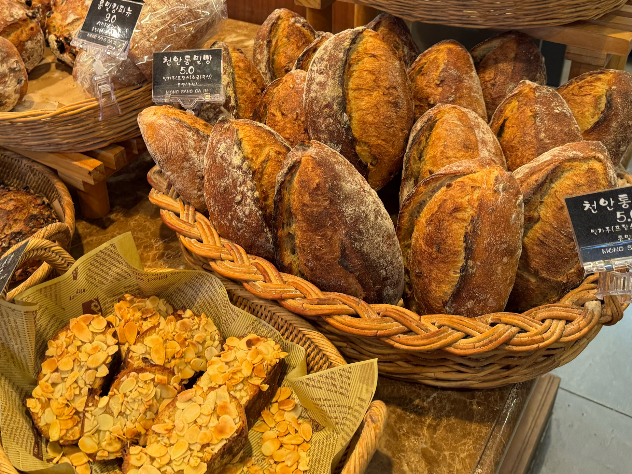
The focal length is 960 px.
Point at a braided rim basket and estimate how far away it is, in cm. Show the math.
Location: (396, 323)
Opposite edges: (152, 201), (577, 355)
Apparent span = √((577 − 152)² + (355 − 201)²) = 452 px
Actual span ≈ 44.3 cm
Distance from the camera = focal length × actual span / apparent span = 960 × 44.3 / 452 = 94.1 cm
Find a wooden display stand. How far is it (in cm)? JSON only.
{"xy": [62, 163], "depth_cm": 126.7}
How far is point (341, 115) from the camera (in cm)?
110.4
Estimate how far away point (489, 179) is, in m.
0.956
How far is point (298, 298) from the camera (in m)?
0.961
